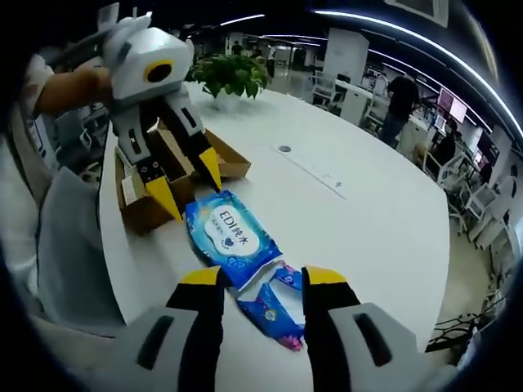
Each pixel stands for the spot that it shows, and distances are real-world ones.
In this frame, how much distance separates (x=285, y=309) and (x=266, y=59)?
6.775m

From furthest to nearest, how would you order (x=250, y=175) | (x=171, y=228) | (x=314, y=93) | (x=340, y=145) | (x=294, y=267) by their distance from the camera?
(x=314, y=93)
(x=340, y=145)
(x=250, y=175)
(x=171, y=228)
(x=294, y=267)

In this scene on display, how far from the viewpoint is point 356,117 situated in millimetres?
2446

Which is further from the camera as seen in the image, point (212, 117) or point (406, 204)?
point (212, 117)

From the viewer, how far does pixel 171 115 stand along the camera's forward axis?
0.489 feet

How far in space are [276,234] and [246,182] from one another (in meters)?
0.163

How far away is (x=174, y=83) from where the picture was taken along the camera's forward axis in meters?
0.127

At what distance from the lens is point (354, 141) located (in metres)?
0.674

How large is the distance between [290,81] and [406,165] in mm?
5118

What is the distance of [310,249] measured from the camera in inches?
12.28

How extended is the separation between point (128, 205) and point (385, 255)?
53.5 centimetres

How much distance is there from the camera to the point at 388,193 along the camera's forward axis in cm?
44.7

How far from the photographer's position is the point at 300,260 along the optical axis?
296mm

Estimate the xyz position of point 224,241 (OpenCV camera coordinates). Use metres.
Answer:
(-0.063, 0.081, 0.275)

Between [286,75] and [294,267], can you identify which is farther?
[286,75]

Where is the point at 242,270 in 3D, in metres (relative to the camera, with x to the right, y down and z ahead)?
(-0.029, 0.118, 0.245)

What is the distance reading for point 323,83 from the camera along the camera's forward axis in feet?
8.766
